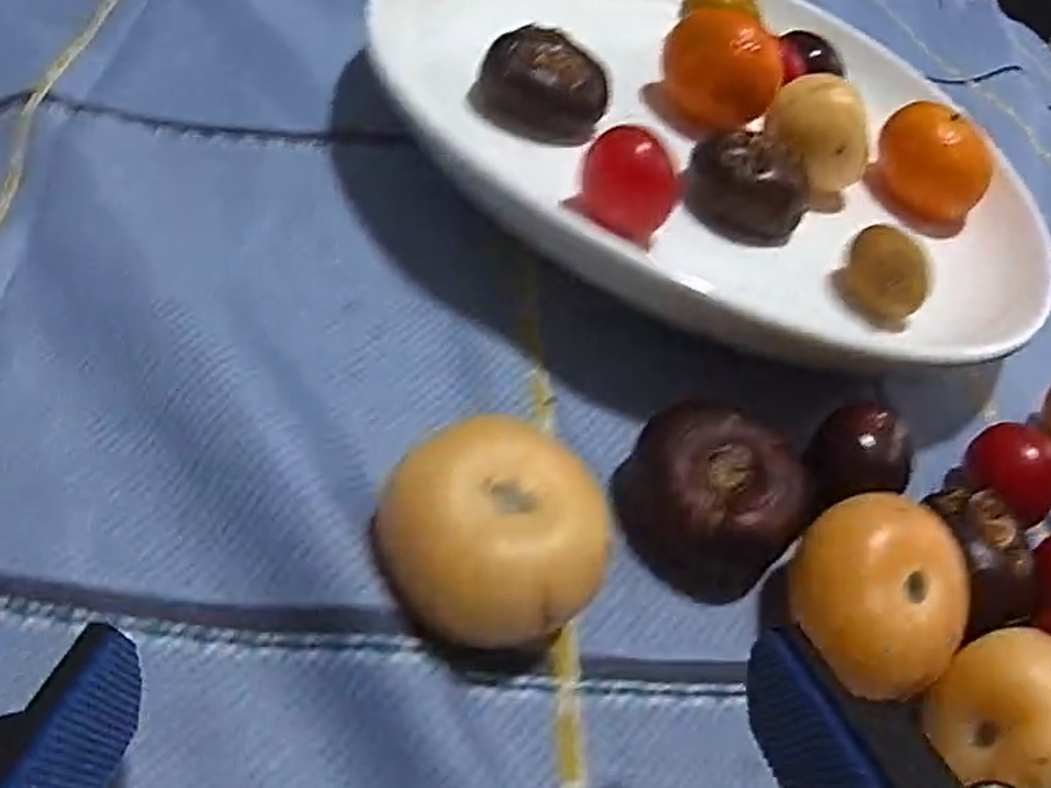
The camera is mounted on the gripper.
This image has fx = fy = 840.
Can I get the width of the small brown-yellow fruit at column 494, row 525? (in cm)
4.1 cm
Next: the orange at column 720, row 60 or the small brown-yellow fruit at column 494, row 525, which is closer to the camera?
the small brown-yellow fruit
